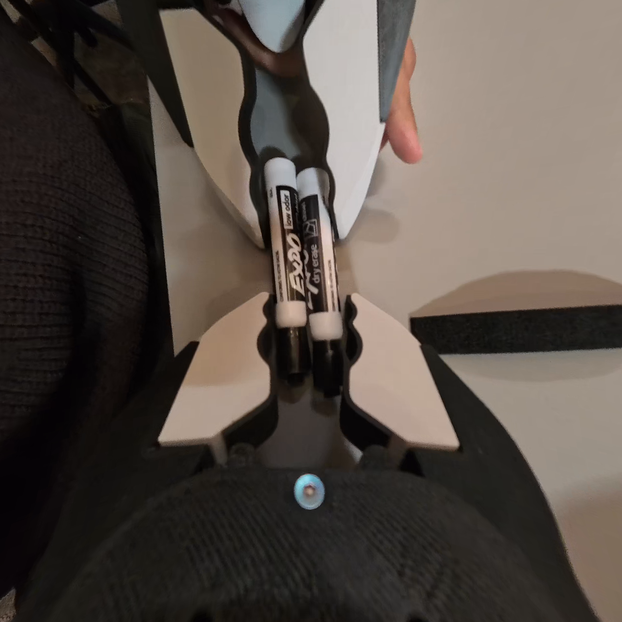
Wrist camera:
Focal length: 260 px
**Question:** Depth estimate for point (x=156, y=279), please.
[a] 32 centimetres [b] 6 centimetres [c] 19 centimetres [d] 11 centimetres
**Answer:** [c]

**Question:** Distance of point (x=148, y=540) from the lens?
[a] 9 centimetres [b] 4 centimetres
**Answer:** [b]

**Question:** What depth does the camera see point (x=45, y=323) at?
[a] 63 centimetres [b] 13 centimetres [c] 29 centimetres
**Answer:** [b]

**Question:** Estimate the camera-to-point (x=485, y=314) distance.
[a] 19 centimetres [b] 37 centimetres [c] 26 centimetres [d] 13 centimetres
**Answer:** [d]

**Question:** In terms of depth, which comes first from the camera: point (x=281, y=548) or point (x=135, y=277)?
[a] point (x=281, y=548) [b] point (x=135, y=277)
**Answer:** [a]

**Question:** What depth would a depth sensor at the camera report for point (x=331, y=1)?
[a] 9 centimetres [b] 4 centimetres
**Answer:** [a]

